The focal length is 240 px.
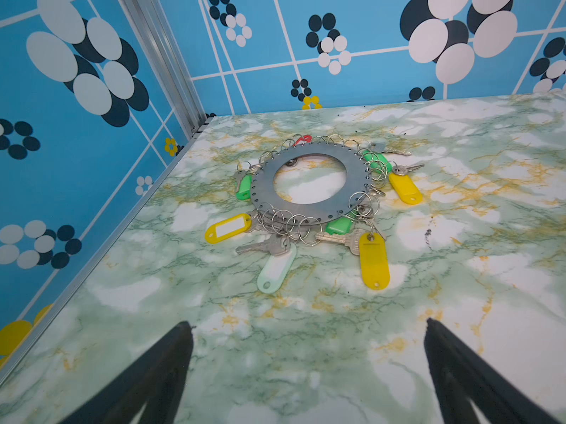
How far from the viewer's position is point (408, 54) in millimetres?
344

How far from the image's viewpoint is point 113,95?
0.352 m

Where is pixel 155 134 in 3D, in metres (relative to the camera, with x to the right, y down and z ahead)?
(-0.215, -0.126, 0.423)

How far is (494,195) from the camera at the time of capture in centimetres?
21.1

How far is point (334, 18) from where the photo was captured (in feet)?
1.105

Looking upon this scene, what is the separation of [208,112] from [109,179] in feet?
0.723

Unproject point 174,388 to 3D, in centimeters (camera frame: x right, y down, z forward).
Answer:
(-3.8, 5.8, 9.3)

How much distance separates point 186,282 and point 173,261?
0.031m

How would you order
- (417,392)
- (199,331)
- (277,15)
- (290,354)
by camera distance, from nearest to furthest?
(417,392), (290,354), (199,331), (277,15)

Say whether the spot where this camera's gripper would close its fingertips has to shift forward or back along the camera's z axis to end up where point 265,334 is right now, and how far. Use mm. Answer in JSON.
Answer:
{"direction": "forward", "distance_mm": 84}

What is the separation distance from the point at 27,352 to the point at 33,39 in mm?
287

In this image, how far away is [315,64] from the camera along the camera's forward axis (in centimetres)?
38.6

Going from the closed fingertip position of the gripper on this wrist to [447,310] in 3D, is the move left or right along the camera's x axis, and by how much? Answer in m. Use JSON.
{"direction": "right", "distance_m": 0.107}

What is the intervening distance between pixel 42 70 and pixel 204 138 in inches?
7.25

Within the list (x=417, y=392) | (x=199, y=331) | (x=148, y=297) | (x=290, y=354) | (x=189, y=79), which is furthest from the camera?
(x=189, y=79)

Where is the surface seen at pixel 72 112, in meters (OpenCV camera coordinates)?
(-0.251, -0.114, 0.306)

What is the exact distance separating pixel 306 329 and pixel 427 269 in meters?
0.104

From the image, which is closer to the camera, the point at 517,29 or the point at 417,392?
the point at 417,392

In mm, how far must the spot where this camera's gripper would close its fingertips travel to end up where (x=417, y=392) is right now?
98

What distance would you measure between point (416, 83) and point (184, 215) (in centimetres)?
40.6

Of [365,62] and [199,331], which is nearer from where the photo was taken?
[199,331]

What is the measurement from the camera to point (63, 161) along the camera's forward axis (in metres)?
0.300

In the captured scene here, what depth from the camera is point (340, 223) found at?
0.744ft

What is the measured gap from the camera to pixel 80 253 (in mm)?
321

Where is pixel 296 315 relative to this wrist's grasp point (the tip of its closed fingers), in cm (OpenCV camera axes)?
(0.3, 2.7, 8.7)

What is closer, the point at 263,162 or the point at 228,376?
the point at 228,376

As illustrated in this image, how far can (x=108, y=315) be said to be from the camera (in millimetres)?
221
